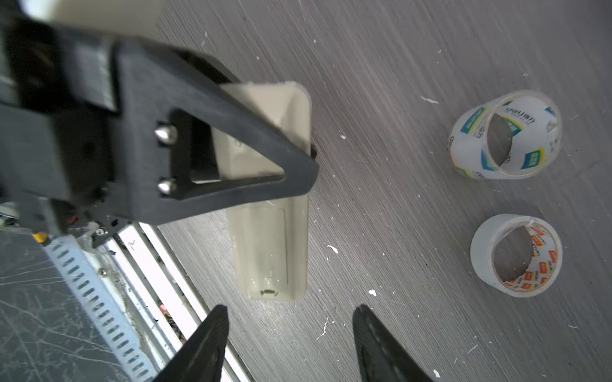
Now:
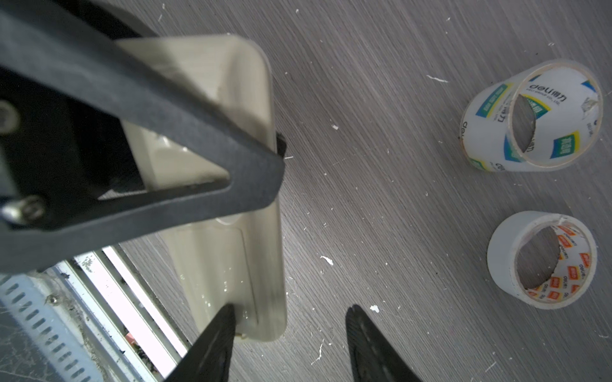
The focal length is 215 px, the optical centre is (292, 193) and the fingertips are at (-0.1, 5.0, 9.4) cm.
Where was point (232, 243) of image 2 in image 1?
[277, 219]
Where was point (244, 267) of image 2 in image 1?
[283, 240]
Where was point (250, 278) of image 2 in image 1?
[286, 249]
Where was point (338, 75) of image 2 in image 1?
[347, 94]
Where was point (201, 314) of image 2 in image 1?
[245, 275]
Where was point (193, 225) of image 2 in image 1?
[251, 205]
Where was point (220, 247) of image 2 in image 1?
[268, 222]
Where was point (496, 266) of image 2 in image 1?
[477, 259]
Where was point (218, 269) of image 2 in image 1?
[265, 239]
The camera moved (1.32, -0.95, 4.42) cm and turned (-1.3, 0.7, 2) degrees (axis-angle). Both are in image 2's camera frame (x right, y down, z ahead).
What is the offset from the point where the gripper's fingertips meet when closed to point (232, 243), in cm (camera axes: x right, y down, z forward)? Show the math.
In image 1: (277, 219)
Lens distortion: small
Without the rotation = (277, 219) rotated by (1.3, -0.7, -2) degrees = (275, 215)
Shift in x = 275 - 232 = 43 px
Pixels from centre = 275 - 292 = -17 px
Depth = (focal length · move right - pixels from centre · move ahead) / shift = (215 · 1.32 - (-17) · 4.42) / 43 = (283.8 - (-75.14)) / 43 = 358.94 / 43 = 8.3 cm
Right of the camera = (x - centre x) · depth / focal length = (232 - 292) · 8.3 / 215 = -2.3 cm
Down from the camera = (y - centre y) · depth / focal length = (243 - 193) · 8.3 / 215 = 1.9 cm
From the fingertips = (right, down, depth) - fingertips = (-2.3, 1.9, 8.3) - (-0.1, 5.0, 9.4) = (-2.2, -3.1, -1.1) cm
If I closed now, would that point be between the fingertips? no
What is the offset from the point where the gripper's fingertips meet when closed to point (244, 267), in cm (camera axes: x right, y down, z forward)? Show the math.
In image 1: (283, 240)
Lens distortion: small
Without the rotation = (283, 240) rotated by (1.3, -0.7, -2) degrees = (282, 235)
Shift in x = 282 - 244 = 38 px
Pixels from centre = 282 - 292 = -10 px
Depth = (focal length · move right - pixels from centre · move ahead) / shift = (215 · 1.32 - (-10) · 4.42) / 38 = (283.8 - (-44.2)) / 38 = 328 / 38 = 8.6 cm
Right of the camera ≈ -1.9 cm
Down from the camera ≈ 2.8 cm
From the fingertips = (right, down, depth) - fingertips = (-1.9, 2.8, 8.6) - (-0.1, 5.0, 9.4) = (-1.8, -2.2, -0.8) cm
If I closed now, would that point be between the fingertips? no
